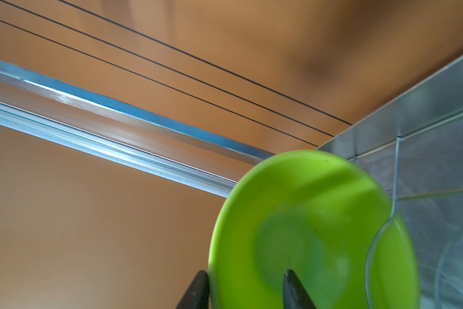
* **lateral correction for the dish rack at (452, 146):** Right
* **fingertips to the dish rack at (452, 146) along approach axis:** 7.0 cm
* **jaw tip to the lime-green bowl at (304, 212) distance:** 6.2 cm
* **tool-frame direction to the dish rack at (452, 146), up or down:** Up
